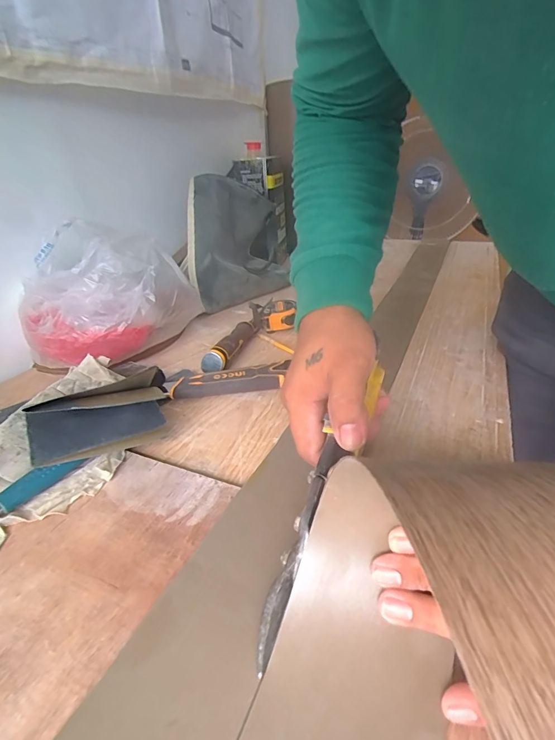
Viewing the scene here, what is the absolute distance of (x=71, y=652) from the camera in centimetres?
21.7

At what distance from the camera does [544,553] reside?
0.298ft

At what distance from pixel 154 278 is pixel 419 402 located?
0.361 meters

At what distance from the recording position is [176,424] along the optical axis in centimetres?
41.9

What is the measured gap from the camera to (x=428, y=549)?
0.095 m

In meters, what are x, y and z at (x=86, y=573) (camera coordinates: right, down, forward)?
(-0.128, 0.136, 0.259)

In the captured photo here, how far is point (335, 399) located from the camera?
252 mm

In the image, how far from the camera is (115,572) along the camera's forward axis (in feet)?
0.851

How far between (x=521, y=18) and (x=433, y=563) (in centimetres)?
19.1

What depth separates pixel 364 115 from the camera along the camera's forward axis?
34.6cm

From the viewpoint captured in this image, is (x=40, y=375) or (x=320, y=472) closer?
(x=320, y=472)

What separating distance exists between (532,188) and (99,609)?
13.24 inches

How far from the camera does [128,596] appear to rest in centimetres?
24.4

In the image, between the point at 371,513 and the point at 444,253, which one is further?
the point at 444,253

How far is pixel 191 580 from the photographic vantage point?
0.814 ft

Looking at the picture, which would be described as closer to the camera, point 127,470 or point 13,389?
point 127,470

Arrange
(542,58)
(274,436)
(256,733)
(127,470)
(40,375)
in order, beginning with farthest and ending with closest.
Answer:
(40,375) > (274,436) > (127,470) > (256,733) > (542,58)

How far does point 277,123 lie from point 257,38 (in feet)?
0.568

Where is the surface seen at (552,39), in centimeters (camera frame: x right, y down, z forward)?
(10.0, -12.0, 14.0)

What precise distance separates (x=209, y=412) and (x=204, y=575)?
0.686 ft

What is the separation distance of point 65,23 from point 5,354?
1.518ft

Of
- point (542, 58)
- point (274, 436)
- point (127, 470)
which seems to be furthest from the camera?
point (274, 436)

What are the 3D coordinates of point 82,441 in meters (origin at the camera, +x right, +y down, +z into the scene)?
(-0.172, 0.063, 0.341)
